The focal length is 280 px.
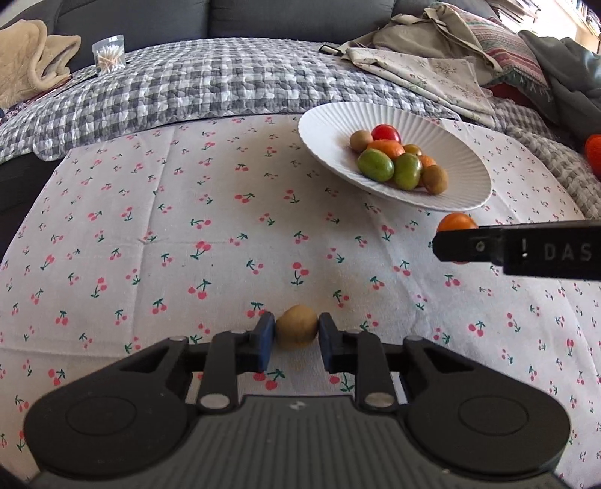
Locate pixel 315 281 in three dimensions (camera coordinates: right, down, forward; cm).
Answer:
(1.3, 2.0, 19.5)

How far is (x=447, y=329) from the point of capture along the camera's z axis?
0.173 metres

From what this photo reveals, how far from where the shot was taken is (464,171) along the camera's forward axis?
263mm

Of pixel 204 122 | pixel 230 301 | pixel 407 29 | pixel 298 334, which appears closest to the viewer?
pixel 298 334

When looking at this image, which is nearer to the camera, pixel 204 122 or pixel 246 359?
pixel 246 359

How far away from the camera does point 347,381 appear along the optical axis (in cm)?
15.1

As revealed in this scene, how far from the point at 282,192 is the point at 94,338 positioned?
0.652 ft

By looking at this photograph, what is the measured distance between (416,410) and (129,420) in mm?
65

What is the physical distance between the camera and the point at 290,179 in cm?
26.6

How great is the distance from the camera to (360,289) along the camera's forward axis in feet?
0.628

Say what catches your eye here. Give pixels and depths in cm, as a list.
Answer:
- orange tomato (455, 222): 15.5 cm
- plate (331, 128): 29.1 cm
- small brown kiwi-like fruit (297, 331): 14.0 cm

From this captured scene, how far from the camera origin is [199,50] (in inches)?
17.91

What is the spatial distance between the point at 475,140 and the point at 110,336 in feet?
1.766

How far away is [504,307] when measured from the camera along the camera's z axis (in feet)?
0.607

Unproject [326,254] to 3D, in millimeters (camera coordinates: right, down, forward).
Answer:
(22, 1, 211)

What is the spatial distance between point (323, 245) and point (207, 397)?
166 millimetres

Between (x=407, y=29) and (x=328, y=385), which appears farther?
(x=407, y=29)

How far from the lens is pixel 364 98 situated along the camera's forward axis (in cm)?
37.0
